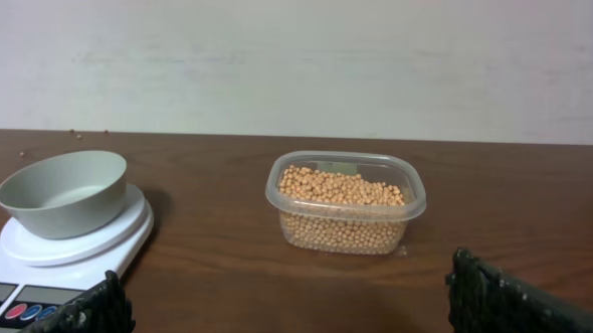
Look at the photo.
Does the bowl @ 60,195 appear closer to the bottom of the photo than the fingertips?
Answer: no
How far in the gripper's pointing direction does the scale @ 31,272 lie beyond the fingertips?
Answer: approximately 168 millimeters
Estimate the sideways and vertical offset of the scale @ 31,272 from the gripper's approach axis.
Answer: left 233 millimeters, down 135 millimeters
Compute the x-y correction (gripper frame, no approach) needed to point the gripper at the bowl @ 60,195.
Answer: left 256 millimeters, down 104 millimeters
